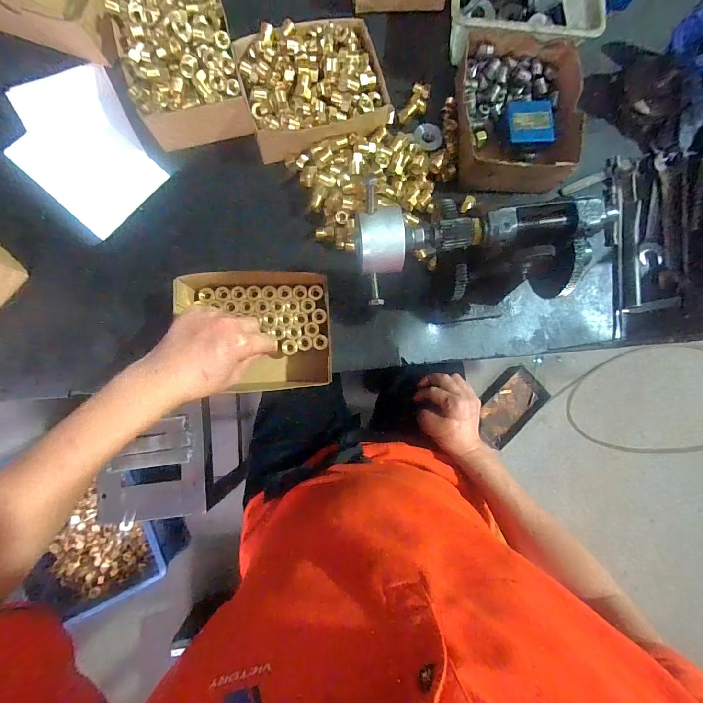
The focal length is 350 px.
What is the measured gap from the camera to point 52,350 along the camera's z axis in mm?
402

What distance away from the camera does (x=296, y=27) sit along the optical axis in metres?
0.391

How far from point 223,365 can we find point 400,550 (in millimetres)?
208

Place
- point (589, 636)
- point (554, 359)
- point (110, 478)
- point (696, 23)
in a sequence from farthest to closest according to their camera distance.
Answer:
point (554, 359) > point (110, 478) > point (696, 23) > point (589, 636)

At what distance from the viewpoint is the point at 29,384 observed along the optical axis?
40.7cm

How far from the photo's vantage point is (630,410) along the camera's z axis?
1025 mm

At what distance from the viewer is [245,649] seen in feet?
0.676

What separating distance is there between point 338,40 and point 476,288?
315mm

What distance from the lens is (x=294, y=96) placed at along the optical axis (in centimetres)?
37.3

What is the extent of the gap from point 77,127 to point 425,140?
424mm

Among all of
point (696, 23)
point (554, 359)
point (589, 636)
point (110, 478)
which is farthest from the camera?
point (554, 359)

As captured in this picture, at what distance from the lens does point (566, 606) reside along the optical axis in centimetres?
23.0

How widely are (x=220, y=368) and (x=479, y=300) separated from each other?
0.300m

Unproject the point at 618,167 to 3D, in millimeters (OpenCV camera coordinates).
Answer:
(337, -232, 437)

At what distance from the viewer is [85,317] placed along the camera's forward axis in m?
0.400

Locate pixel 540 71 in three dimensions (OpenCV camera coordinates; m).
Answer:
(0.229, -0.339, 0.420)

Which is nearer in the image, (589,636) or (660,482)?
(589,636)

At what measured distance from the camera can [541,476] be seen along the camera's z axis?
1.022 m

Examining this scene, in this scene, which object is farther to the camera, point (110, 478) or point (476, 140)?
point (110, 478)

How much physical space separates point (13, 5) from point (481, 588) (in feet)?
2.336

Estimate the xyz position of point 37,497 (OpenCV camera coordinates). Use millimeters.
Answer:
(-222, 103, 245)

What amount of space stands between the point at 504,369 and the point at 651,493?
64.6 centimetres

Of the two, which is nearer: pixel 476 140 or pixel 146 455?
pixel 476 140
